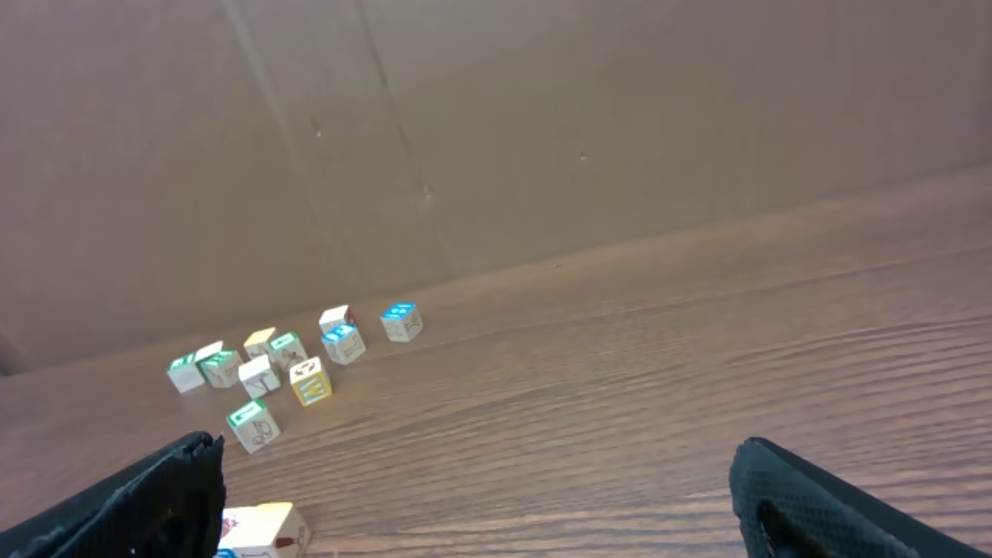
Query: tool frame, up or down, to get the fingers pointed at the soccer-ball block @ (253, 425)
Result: down
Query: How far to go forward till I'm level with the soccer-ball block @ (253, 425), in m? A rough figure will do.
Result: approx. 0.27 metres
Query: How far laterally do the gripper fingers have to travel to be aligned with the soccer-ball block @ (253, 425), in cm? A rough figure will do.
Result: left by 21 centimetres
